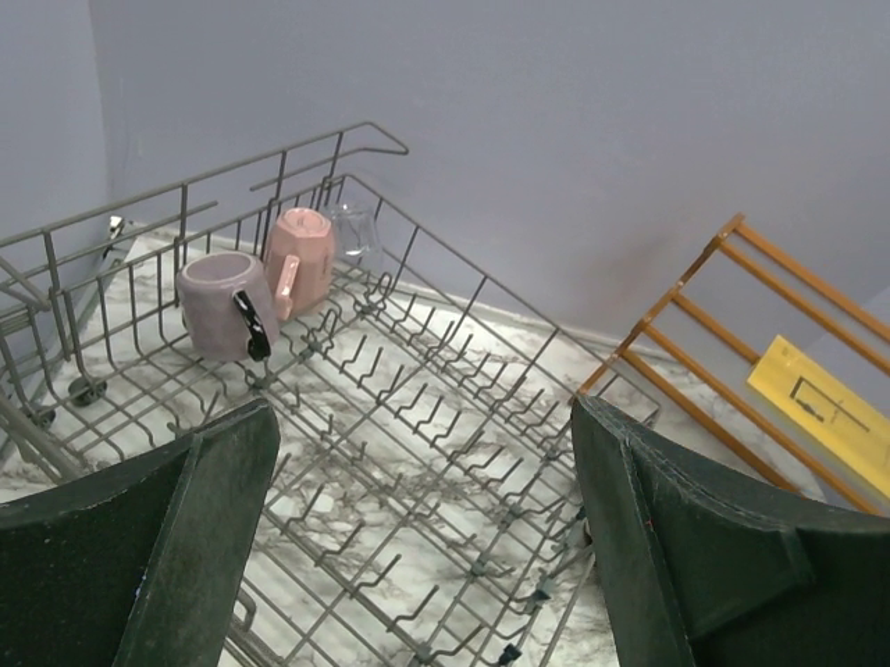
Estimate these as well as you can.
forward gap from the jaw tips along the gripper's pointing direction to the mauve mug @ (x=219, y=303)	28 cm
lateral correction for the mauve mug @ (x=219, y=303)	left
